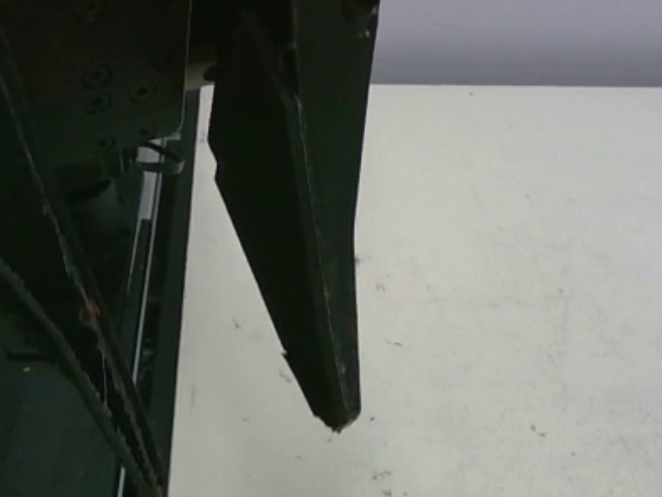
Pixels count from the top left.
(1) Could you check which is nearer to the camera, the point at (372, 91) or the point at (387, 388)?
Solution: the point at (387, 388)
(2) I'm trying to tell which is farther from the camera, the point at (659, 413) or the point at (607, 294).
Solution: the point at (607, 294)
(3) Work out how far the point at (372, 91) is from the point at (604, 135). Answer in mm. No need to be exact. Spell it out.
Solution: two hundred twenty-five millimetres
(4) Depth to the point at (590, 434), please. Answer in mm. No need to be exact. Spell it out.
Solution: three hundred ninety millimetres
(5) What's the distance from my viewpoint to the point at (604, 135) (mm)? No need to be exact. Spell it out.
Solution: six hundred forty-six millimetres
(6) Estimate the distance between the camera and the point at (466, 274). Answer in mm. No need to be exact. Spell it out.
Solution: four hundred eighty-six millimetres
